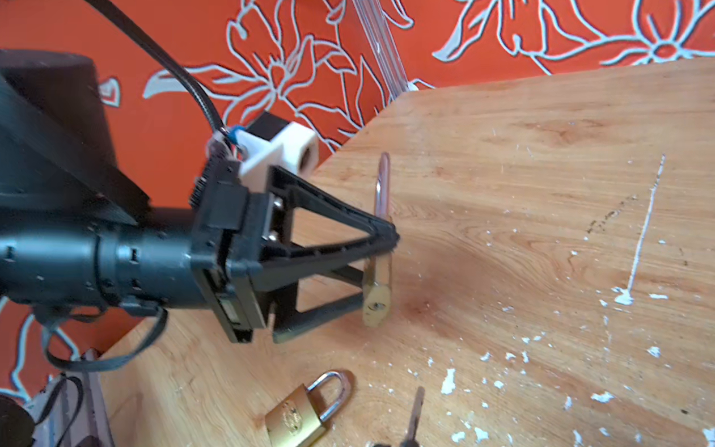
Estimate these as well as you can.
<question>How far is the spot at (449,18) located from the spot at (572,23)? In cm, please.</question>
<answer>22.1cm.</answer>
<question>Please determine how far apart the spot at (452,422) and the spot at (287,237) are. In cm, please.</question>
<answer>16.5cm.</answer>
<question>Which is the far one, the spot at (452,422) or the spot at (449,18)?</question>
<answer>The spot at (449,18).</answer>
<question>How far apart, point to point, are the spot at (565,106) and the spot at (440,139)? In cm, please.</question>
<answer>17.8cm.</answer>
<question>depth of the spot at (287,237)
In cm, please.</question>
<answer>21.6cm.</answer>
